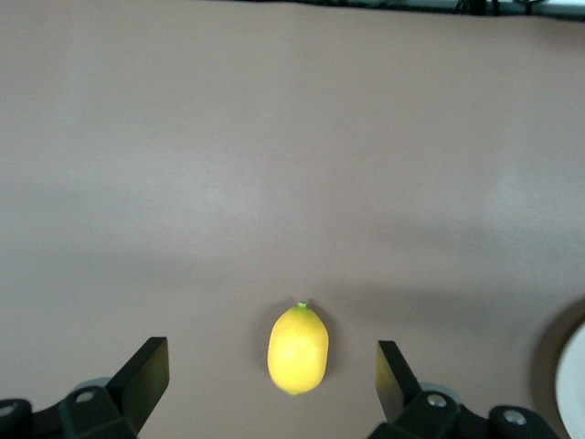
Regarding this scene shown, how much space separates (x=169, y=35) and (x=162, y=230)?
22.6cm

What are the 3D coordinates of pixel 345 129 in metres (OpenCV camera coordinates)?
(0.055, -0.104, 0.391)

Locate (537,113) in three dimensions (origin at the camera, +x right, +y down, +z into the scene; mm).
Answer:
(258, -116, 373)

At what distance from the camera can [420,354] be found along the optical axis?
0.39 metres

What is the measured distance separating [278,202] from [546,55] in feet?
1.06

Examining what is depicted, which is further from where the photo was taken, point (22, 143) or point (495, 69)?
point (22, 143)

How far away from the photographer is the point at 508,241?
1.246 feet

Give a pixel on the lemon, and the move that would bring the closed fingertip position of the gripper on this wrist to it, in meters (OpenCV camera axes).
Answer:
(298, 349), offset (0.013, 0.062, 0.184)

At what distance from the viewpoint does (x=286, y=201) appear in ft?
1.31

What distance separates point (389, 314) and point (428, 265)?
6.8cm

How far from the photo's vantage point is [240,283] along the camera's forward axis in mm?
407

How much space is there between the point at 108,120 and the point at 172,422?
367 millimetres

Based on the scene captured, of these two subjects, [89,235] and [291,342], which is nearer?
[291,342]

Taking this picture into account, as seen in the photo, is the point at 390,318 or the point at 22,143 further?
the point at 22,143

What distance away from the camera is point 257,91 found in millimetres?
398

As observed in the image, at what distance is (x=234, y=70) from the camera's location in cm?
40.0

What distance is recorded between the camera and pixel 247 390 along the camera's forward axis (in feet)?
1.35

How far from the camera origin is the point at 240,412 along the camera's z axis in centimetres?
41.2
